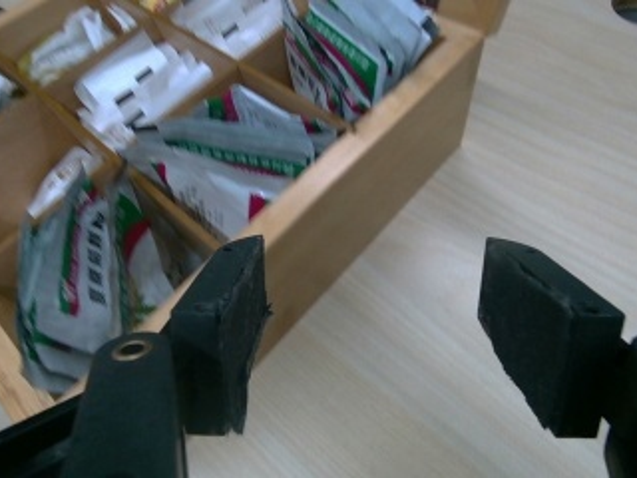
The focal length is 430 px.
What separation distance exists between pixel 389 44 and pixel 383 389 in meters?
0.147

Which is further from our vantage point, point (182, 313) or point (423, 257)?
point (423, 257)

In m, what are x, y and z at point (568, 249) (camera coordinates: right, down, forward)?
(0.127, 0.006, 0.214)

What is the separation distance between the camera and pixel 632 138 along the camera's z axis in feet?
0.796

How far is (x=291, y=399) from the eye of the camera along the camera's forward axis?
0.196 m

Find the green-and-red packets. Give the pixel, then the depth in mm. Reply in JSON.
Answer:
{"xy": [215, 168], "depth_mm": 173}

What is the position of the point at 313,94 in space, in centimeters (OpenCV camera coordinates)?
(-0.2, -6.7, 20.2)

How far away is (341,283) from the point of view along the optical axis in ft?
0.725

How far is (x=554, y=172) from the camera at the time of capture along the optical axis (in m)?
0.238

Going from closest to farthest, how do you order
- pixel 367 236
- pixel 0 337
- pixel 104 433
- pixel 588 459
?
pixel 104 433
pixel 0 337
pixel 588 459
pixel 367 236

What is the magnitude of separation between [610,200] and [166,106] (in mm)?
230

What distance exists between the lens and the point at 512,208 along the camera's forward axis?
0.755 feet

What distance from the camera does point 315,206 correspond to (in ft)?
0.528

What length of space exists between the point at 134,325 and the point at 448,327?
0.138 m

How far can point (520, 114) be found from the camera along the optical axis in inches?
10.31

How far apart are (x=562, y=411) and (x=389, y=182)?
0.471 ft

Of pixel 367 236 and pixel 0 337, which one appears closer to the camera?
pixel 0 337

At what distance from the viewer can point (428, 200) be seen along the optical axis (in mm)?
239
